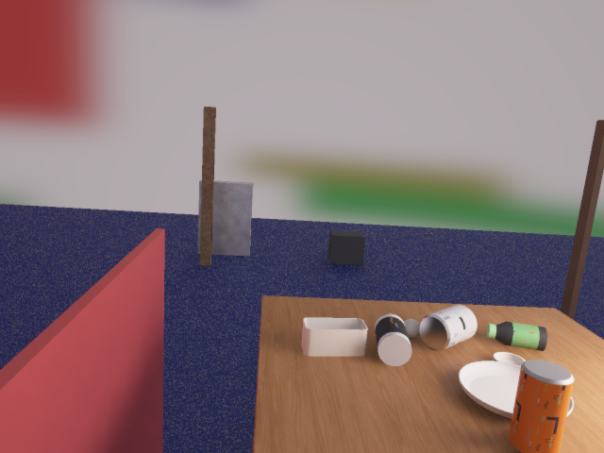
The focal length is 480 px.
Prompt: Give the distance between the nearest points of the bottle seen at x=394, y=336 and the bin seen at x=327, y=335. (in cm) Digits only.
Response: 2.0

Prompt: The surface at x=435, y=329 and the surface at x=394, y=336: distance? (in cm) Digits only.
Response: 12.4

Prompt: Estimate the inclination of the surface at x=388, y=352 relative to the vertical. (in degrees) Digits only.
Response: 0

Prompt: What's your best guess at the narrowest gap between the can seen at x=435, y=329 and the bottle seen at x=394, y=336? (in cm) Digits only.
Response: 3.1

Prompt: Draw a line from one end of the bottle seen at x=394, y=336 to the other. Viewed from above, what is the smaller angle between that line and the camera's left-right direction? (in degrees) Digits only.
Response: 85

